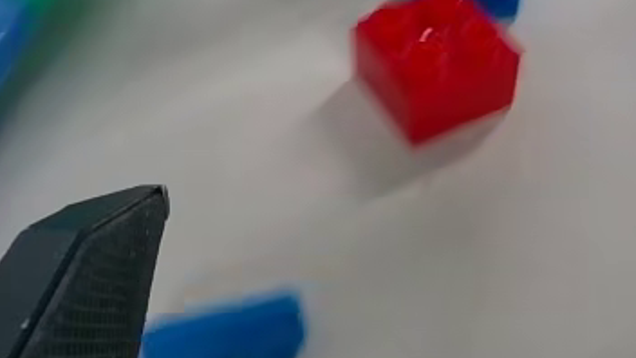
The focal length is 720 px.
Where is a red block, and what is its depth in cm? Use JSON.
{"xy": [436, 60], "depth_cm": 17.9}
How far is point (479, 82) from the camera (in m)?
0.182
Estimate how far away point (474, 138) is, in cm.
19.0
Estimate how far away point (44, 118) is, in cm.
20.4
